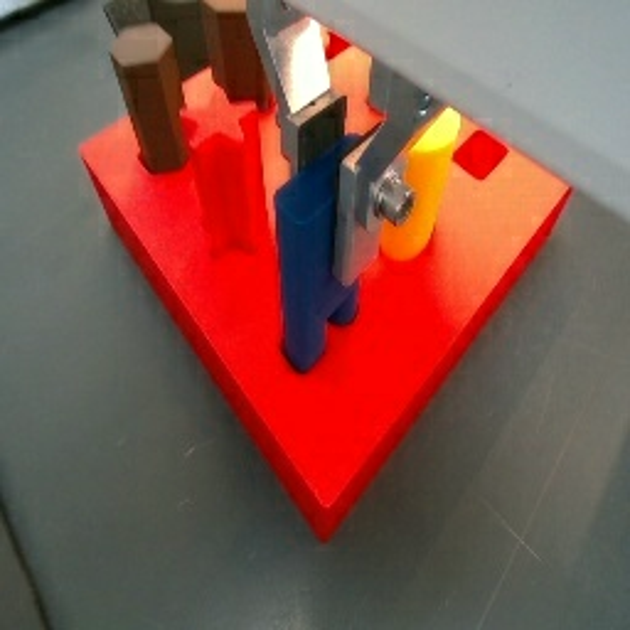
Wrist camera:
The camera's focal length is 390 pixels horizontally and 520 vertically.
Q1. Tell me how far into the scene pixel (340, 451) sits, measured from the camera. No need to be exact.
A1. 6 inches

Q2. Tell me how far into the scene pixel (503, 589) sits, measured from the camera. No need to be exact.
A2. 7 inches

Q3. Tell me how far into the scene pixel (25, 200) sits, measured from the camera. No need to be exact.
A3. 12 inches

